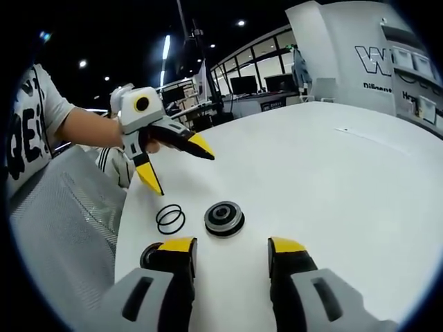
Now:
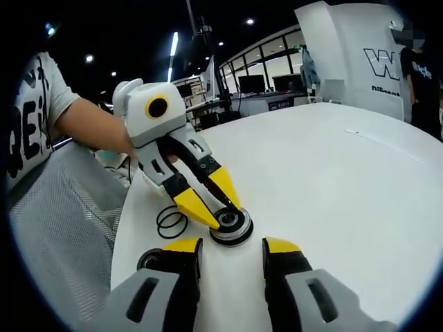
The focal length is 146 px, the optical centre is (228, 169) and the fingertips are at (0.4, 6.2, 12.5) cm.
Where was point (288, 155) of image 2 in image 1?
[280, 154]
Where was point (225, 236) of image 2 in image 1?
[218, 227]
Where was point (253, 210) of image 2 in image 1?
[246, 206]
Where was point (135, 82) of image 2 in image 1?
[127, 87]
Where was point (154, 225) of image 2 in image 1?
[154, 223]
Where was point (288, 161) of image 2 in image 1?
[279, 160]
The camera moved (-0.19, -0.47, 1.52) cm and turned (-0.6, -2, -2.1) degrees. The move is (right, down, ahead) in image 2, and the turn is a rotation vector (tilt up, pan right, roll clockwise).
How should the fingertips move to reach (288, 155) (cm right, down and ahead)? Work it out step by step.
In image 1: (280, 154)
Lens distortion: small
Corrected for the turn = (280, 154) rotated by (0.6, 2, 2.1) degrees = (286, 154)
Shift in x = 286 - 288 = -2 px, too small to triangulate
Estimated depth ≈ 26.1 cm
Right of the camera ≈ 11.5 cm
Down from the camera ≈ -2.7 cm
Offset = (right, down, depth) - fingertips = (11.5, -2.7, 26.1) - (0.4, 6.2, 12.5) = (11.1, -8.9, 13.6) cm
Would closing now pinch that exact spot? no
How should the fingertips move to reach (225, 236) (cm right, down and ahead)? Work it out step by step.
In image 1: (218, 227)
Lens distortion: too large to triangulate
Estimated depth ≈ 12.3 cm
Right of the camera ≈ -0.3 cm
Down from the camera ≈ 6.1 cm
Offset = (right, down, depth) - fingertips = (-0.3, 6.1, 12.3) - (0.4, 6.2, 12.5) = (-0.7, -0.1, -0.2) cm
Would closing now pinch that exact spot? yes
